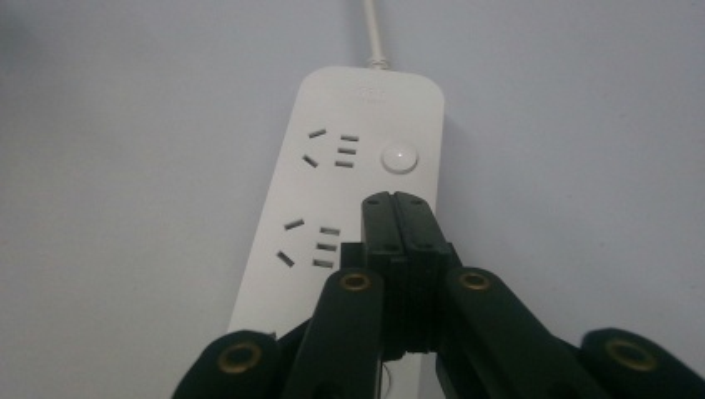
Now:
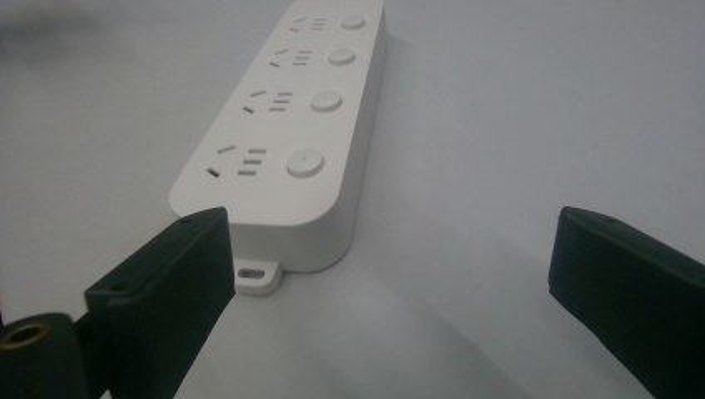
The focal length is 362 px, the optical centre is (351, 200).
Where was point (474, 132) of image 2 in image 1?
hidden
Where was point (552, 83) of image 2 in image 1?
[665, 261]
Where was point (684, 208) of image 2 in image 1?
out of view
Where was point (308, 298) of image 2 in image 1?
out of view
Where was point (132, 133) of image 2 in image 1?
[90, 298]
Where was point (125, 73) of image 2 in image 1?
[69, 154]
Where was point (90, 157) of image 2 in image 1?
[36, 343]
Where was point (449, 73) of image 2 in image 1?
[524, 218]
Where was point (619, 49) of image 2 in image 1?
out of view
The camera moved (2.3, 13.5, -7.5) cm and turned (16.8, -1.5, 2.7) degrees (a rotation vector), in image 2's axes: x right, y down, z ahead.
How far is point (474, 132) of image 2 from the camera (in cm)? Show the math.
Match in image 1: hidden, so can't triangulate
Depth by eye ≈ 19.4 cm
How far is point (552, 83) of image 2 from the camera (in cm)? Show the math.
Match in image 1: (665, 261)
Lens distortion: small
Corrected for the turn = (665, 261) rotated by (-16.8, 1.5, -2.7) degrees = (719, 365)
Parallax in y = 365 - 83 = 282 px
Pixels from centre = 365 - 200 = 165 px
Depth = (focal length * move down - pixels from centre * move ahead) / parallax = (362 * 13.5 - 165 * (-7.5)) / 282 = (4887 - (-1237.5)) / 282 = 6124.5 / 282 = 21.7 cm
